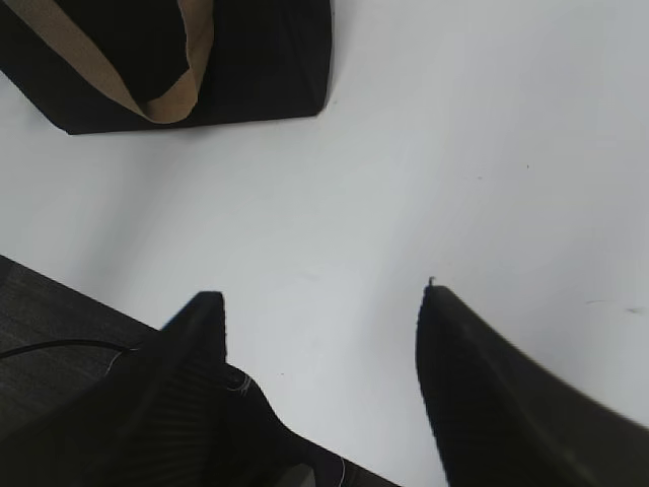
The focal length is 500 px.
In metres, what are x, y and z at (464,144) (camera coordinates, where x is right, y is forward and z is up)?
(0.111, 0.402, 0.065)

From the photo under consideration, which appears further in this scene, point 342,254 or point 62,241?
point 62,241

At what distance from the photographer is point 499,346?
91 millimetres

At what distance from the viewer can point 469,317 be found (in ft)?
0.34

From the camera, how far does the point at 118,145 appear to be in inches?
17.95

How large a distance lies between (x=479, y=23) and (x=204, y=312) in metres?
0.40

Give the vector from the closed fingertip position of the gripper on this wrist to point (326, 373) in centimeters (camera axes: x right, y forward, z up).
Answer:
(0.1, 26.2, -8.9)

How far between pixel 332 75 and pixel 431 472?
1.059 feet

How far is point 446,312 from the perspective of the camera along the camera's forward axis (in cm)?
10.3

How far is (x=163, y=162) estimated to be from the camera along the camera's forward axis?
443mm

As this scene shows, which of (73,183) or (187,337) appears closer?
(187,337)

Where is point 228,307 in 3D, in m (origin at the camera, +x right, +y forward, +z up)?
(-0.080, 0.407, -0.068)

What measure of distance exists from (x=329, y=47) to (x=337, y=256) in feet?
0.59

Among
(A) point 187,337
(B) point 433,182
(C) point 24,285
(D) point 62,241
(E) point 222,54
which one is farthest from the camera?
(C) point 24,285

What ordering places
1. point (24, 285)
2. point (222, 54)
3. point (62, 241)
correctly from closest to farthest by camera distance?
point (222, 54) < point (62, 241) < point (24, 285)

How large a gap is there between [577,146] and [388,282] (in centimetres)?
17.9

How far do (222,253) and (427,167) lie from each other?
18.3 cm

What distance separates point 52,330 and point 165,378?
149.8 cm

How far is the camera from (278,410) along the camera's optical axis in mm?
383

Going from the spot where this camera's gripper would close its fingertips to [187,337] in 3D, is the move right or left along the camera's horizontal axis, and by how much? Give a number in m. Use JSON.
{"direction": "left", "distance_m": 0.025}

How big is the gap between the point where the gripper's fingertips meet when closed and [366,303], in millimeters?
272

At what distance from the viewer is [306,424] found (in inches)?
14.88

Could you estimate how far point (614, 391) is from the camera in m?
0.35

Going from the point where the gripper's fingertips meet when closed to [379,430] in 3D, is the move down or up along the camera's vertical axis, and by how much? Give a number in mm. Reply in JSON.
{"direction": "down", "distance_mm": 126}

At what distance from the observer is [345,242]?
1.317ft

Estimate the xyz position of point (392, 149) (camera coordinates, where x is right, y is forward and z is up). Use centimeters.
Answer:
(5.5, 41.1, 6.2)

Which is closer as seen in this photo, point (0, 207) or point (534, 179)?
point (534, 179)
